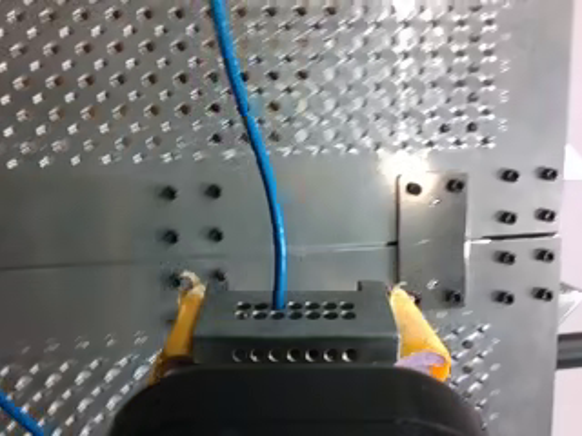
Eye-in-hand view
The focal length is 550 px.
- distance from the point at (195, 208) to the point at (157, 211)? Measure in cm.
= 2.6
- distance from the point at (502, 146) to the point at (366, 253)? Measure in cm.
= 12.4
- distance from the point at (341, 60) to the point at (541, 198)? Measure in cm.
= 17.7
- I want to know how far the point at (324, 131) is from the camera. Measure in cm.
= 38.0
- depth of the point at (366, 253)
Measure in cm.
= 39.3
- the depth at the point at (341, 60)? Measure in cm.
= 37.5
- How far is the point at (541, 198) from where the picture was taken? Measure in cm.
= 40.4
